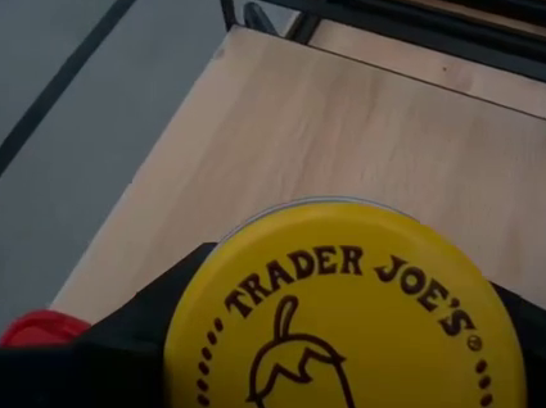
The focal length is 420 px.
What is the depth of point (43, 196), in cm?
124.3
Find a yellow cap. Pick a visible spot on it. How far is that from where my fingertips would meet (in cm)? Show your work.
Where the fingertips would meet: at (317, 264), depth ≈ 11.0 cm
Yellow cap: at (341, 322), depth ≈ 4.8 cm
Ahead = object depth - fingertip depth = 4.8 - 11.0 = -6.2 cm
Right of the fingertips ≈ -0.3 cm
Down from the fingertips ≈ -0.4 cm
Total distance = √(ahead² + right² + down²) = √((-6.2)² + (-0.3)² + (-0.4)²) = 6.2 cm
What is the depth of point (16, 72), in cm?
146.7
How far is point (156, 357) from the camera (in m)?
0.06
